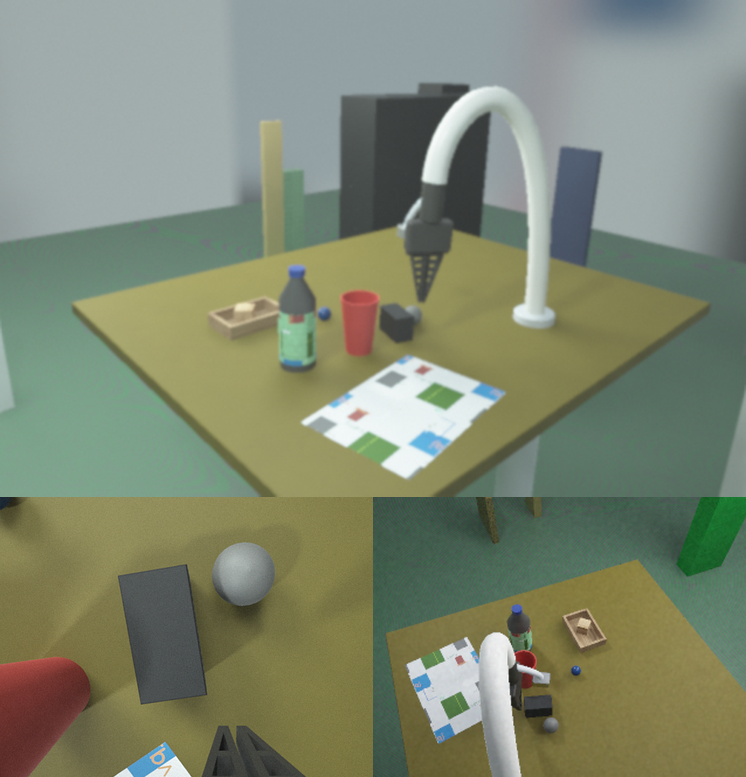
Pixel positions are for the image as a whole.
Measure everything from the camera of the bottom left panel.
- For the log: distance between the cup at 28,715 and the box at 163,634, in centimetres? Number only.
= 7.9
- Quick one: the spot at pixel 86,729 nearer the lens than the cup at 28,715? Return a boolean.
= False
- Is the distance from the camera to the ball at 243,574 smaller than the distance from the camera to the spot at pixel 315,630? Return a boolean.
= True
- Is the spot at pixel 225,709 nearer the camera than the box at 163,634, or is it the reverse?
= box at 163,634
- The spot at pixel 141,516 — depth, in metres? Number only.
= 0.200
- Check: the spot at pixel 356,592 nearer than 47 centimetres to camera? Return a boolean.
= True
